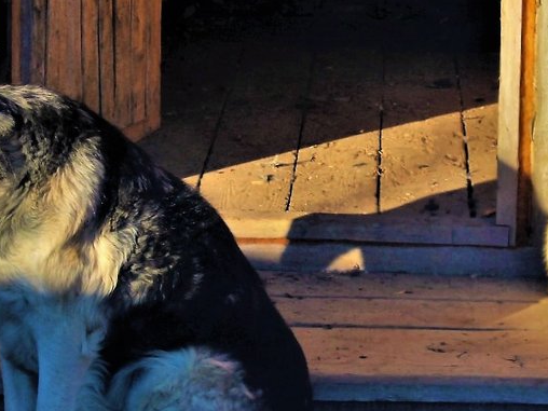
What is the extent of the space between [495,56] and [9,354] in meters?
5.42

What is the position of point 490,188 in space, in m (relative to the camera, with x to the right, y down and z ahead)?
(0.91, -0.07, 6.38)

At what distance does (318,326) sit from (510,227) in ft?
3.06

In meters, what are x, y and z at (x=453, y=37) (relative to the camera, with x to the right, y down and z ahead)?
(1.10, -1.03, 9.28)

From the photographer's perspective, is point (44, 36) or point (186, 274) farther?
point (44, 36)

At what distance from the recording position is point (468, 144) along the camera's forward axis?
7.00 meters

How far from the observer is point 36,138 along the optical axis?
3.96 metres

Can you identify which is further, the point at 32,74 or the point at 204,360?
the point at 32,74

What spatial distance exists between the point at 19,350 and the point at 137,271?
0.39m

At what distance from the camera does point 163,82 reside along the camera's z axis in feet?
26.4

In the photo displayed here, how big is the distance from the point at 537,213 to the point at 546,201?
53 mm

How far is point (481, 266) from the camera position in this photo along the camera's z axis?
220 inches

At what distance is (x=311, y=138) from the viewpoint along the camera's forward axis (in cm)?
711

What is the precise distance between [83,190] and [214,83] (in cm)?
412

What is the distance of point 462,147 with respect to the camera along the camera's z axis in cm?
695

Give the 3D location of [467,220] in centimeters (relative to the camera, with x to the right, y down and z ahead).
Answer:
(73, 6, 576)

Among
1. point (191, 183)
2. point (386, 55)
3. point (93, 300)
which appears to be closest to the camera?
point (93, 300)

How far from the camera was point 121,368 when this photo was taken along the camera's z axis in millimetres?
4096

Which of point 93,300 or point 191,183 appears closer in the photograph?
point 93,300

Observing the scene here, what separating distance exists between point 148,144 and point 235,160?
1.44ft

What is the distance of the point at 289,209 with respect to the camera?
19.8ft

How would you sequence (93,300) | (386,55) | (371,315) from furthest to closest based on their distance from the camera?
(386,55) > (371,315) > (93,300)

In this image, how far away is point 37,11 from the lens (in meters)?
5.65
